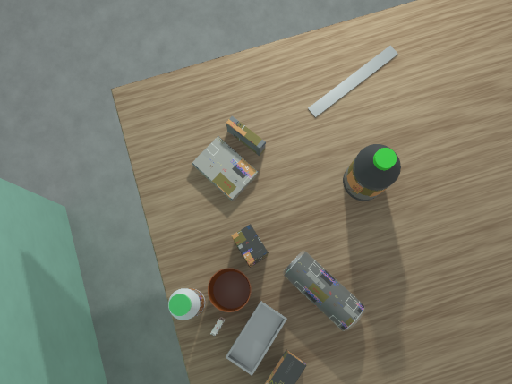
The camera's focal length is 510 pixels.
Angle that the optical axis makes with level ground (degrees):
79
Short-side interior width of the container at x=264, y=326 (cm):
4
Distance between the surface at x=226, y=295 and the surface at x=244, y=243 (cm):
13
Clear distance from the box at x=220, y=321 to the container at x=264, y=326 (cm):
3
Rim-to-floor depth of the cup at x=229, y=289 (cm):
7
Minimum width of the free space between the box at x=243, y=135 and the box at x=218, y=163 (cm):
2
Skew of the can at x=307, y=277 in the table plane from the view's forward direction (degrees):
47
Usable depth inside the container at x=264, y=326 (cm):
3
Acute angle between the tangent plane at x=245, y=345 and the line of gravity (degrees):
90
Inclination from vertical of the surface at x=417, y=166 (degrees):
90
